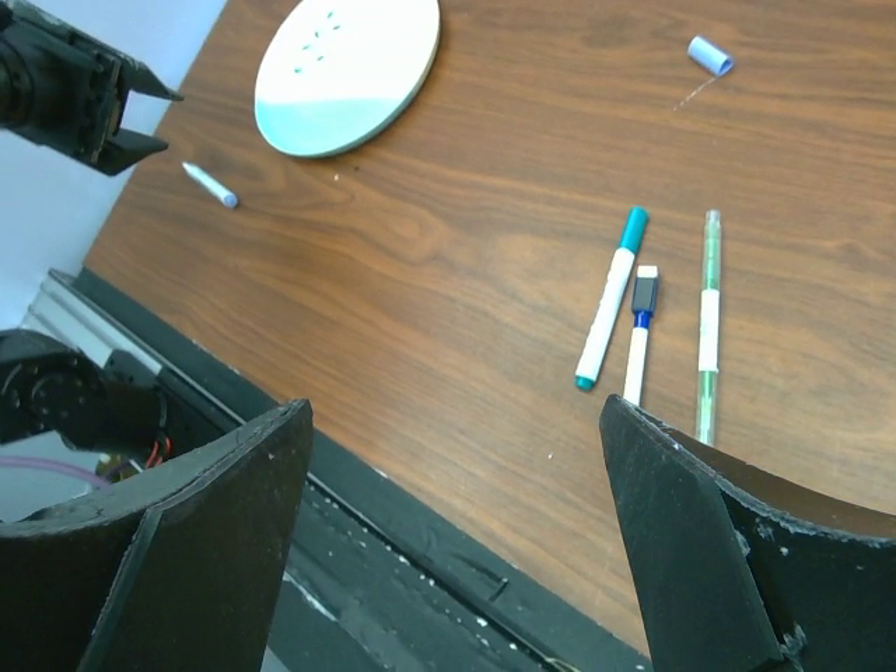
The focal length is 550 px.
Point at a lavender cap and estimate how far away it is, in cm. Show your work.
Position in the image: (710, 55)
Edge pixels: (690, 42), (728, 70)
Span in the image = sqrt((728 - 690)^2 + (70 - 42)^2) = 47 px
Actual span ≈ 3.2 cm
Depth = focal length * actual span / span in the image = 550 * 3.2 / 47 = 37.4 cm
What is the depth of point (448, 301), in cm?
40.8
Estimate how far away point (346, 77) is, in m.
0.51
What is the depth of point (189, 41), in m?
0.66
